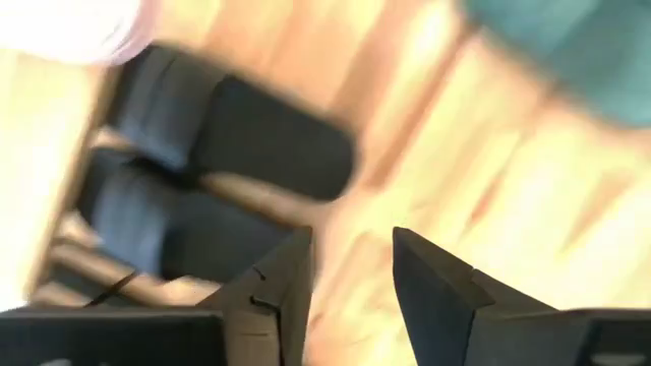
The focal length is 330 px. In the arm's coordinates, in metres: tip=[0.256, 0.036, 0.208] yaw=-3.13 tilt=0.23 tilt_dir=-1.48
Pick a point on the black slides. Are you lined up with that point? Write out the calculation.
Black slides: pixel (235, 153)
Where the gripper would land: (343, 180)
Offset right in the image ≈ -0.102 m
Offset up in the image ≈ 0.026 m
Image right, in the arm's axes = (cos(yaw), sin(yaw)) = (cos(-3.13), sin(-3.13)) = (-1.000, -0.012)
Image up, in the arm's axes = (-sin(yaw), cos(yaw)) = (0.012, -1.000)
Move = offset right · image right + offset up · image up = -0.102 · (-1.000, -0.012) + 0.026 · (0.012, -1.000) = (0.102, -0.025) m
New position = tip + move = (0.256, 0.036) + (0.102, -0.025) = (0.358, 0.011) m
Length of the move = √(0.102² + (-0.025)²) = 0.105 m
Lined up (within 0.02 m)? 0.105 ≥ 0.02, so no
